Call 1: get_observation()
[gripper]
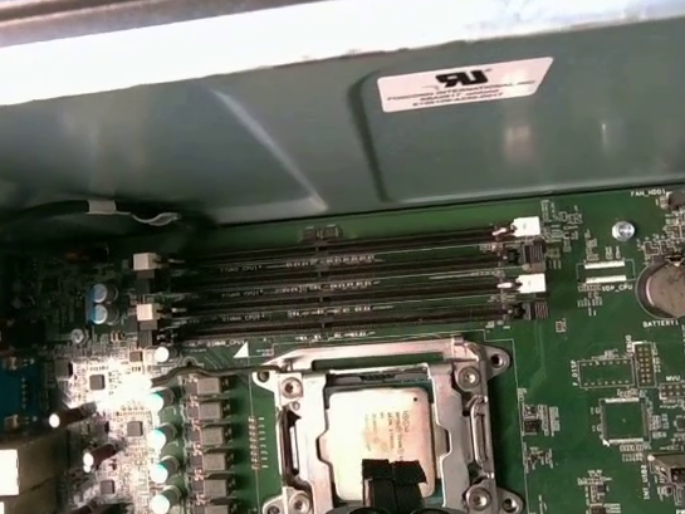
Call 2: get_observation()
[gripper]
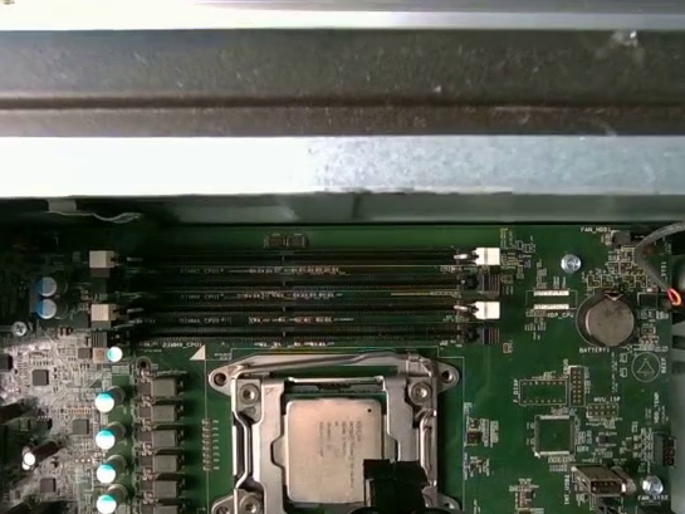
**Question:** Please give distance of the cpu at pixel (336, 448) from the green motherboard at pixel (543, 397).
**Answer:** ~89 mm.

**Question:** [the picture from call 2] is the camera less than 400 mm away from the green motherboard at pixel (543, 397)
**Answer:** Yes.

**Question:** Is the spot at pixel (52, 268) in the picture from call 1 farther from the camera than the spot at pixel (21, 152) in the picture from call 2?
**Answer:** Yes.

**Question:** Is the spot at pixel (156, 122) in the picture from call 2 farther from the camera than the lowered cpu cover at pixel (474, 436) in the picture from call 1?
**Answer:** No.

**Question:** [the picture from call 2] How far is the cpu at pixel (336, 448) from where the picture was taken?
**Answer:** ~197 mm.

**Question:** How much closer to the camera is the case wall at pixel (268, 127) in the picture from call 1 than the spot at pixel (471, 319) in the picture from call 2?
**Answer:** 90 mm.

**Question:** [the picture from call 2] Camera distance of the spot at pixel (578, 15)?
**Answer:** ~225 mm.

